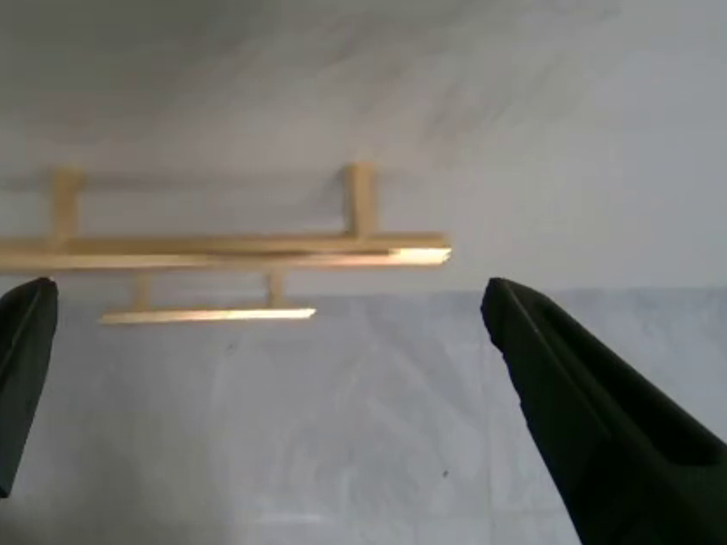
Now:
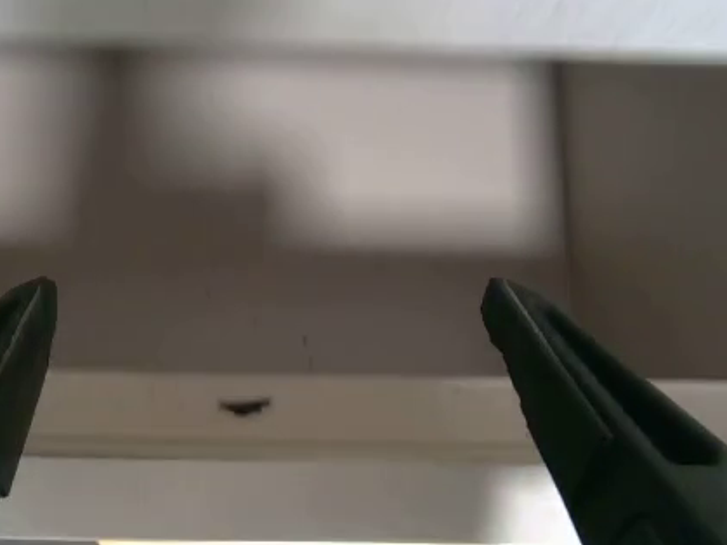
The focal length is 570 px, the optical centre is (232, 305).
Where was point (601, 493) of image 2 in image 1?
on the gripper
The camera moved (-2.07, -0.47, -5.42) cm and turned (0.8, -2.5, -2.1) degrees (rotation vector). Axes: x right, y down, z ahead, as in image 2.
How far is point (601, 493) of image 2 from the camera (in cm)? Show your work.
In image 1: it moves with the camera, so can't triangulate
Depth by eye ≈ 9.2 cm
